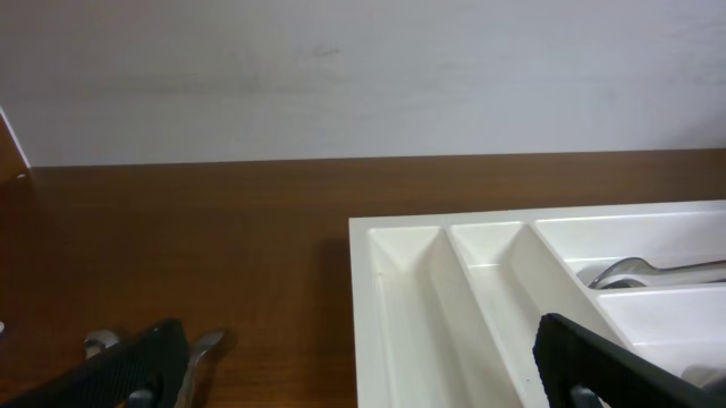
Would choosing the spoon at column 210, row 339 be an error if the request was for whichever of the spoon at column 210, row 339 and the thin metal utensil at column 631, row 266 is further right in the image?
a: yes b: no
a

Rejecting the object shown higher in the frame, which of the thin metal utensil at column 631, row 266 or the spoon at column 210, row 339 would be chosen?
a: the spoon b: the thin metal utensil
a

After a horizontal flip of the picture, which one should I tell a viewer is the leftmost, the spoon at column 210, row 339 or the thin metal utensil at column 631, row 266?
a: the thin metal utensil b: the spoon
a

